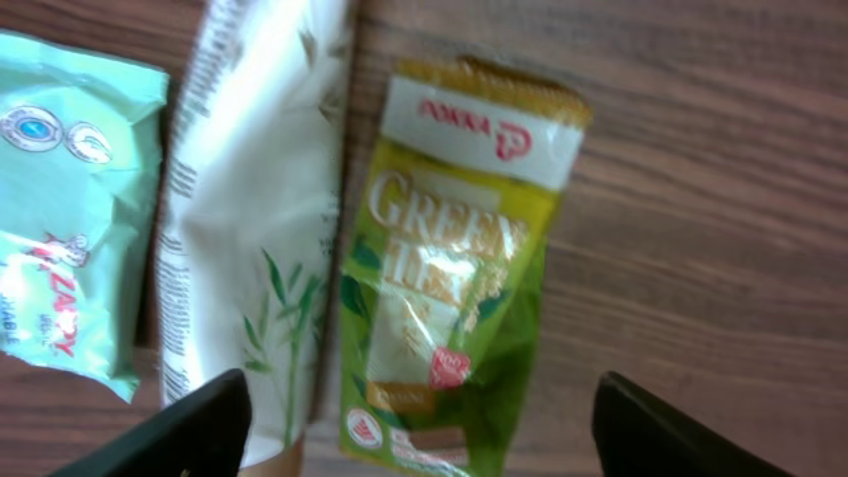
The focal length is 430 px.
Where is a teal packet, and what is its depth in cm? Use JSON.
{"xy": [81, 98], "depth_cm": 13.9}
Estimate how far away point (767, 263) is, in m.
0.17
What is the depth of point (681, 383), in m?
0.18
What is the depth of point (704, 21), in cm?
14.7
